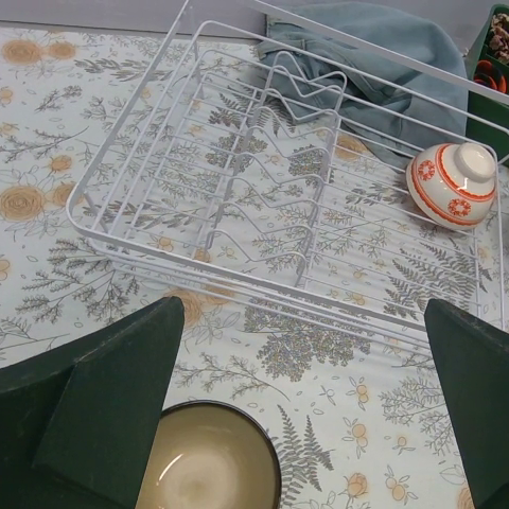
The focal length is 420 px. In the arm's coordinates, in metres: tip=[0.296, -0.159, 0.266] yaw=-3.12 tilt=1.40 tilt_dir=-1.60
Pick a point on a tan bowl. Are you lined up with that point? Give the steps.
Tan bowl: pixel (213, 460)
Where the gripper would land, going straight down: (235, 402)
Error right in the picture ≈ -0.007 m
Error up in the picture ≈ -0.036 m
Picture right, in the arm's axes = (cos(yaw), sin(yaw)) = (cos(-3.12), sin(-3.12)) = (-1.000, -0.022)
Picture up, in the arm's axes = (-sin(yaw), cos(yaw)) = (0.022, -1.000)
Move = error right × picture right + error up × picture up = -0.007 × (-1.000, -0.022) + (-0.036) × (0.022, -1.000) = (0.006, 0.036) m
Target = tip + move = (0.296, -0.159) + (0.006, 0.036) = (0.302, -0.123) m
Distance to move = √(0.006² + 0.036²) = 0.036 m
Lined up (within 0.02 m)? 0.036 ≥ 0.02, so no
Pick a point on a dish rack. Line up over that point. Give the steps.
Dish rack: pixel (269, 200)
Where the gripper would land, going straight down: (235, 402)
Error right in the picture ≈ 0.026 m
Error up in the picture ≈ 0.224 m
Picture right, in the arm's axes = (cos(yaw), sin(yaw)) = (cos(-3.12), sin(-3.12)) = (-1.000, -0.022)
Picture up, in the arm's axes = (-sin(yaw), cos(yaw)) = (0.022, -1.000)
Move = error right × picture right + error up × picture up = 0.026 × (-1.000, -0.022) + 0.224 × (0.022, -1.000) = (-0.021, -0.225) m
Target = tip + move = (0.296, -0.159) + (-0.021, -0.225) = (0.275, -0.384) m
Distance to move = √((-0.021)² + (-0.225)²) = 0.226 m
Lined up already (within 0.02 m)? 0.226 ≥ 0.02, so no
